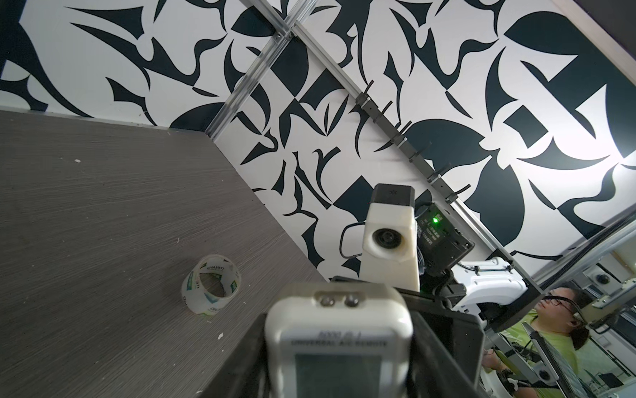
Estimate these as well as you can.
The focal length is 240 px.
measured depth of pixel (470, 328) - 15 cm
closer to camera (pixel (119, 56) vs pixel (165, 125)) - pixel (119, 56)
pixel (510, 47) camera depth - 59 cm
